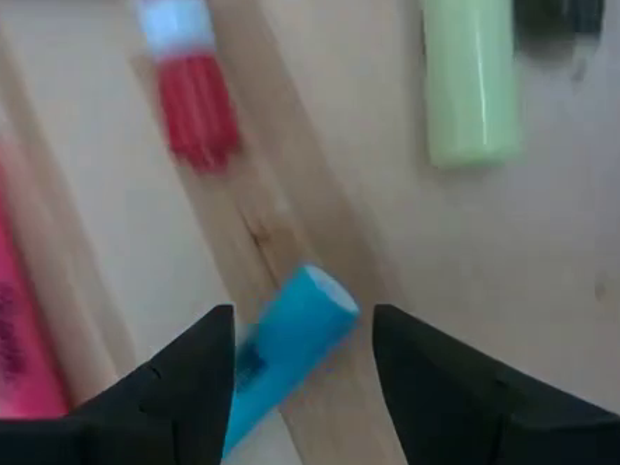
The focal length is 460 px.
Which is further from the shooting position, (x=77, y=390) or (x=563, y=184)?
(x=77, y=390)

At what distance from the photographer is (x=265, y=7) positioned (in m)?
0.11

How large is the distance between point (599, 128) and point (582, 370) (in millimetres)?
55

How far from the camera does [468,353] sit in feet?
0.26

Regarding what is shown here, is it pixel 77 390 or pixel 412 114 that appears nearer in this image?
pixel 412 114

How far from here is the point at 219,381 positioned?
0.269ft

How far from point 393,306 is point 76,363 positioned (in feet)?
0.32

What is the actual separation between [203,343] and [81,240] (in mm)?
69

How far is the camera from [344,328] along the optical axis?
4.25 inches

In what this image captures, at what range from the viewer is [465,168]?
11.1cm

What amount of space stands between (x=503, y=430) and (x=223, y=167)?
86 mm

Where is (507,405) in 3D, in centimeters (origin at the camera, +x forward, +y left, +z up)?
(6.3, -2.6, -2.3)

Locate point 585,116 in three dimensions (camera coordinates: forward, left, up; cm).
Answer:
(10.7, -6.0, 2.5)

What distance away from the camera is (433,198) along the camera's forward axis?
4.44 inches

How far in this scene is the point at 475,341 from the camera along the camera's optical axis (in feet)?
0.38

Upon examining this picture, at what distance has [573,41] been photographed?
0.10 m

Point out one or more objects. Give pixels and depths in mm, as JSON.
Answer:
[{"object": "blue marker", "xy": [280, 336], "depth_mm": 105}]
